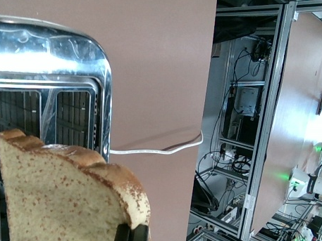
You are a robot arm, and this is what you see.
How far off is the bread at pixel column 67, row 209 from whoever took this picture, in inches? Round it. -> 7 in from the camera.
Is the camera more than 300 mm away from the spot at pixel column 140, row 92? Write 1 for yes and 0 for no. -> 1
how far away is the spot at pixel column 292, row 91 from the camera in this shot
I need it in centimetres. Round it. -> 148 cm.
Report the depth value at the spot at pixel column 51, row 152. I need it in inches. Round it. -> Estimated at 7 in.
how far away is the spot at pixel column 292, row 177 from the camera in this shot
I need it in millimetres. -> Looks like 1815 mm.
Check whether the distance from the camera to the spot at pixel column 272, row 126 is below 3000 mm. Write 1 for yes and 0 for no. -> 1
